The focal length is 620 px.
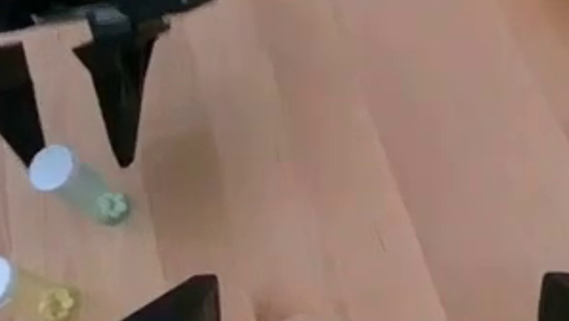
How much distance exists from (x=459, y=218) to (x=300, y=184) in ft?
0.30

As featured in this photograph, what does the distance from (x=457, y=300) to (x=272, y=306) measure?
0.321 ft

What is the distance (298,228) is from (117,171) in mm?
128

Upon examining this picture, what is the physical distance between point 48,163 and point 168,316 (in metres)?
0.27

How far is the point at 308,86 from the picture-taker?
1.268 ft

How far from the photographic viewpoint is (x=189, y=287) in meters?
0.10

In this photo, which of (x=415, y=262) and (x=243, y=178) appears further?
(x=243, y=178)

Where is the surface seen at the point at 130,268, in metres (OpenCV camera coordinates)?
(-0.089, 0.063, 0.366)

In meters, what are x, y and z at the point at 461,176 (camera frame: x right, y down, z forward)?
(0.097, 0.009, 0.335)

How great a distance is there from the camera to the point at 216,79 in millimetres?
408

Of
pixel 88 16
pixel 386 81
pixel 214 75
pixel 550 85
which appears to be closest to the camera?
pixel 88 16

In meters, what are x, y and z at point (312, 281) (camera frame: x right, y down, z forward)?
(0.015, 0.066, 0.332)

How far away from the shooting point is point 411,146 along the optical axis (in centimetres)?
35.1

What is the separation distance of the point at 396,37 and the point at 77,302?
0.25m

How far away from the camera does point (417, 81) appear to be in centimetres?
36.8

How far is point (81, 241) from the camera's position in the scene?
383mm

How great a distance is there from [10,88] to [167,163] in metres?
0.10

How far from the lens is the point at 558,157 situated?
1.065 feet

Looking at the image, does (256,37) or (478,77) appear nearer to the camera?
(478,77)

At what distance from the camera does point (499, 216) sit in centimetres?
32.0

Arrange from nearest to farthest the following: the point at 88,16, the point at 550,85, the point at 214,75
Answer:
the point at 88,16, the point at 550,85, the point at 214,75

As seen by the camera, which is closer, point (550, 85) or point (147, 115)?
point (550, 85)

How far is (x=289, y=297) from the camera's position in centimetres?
33.2
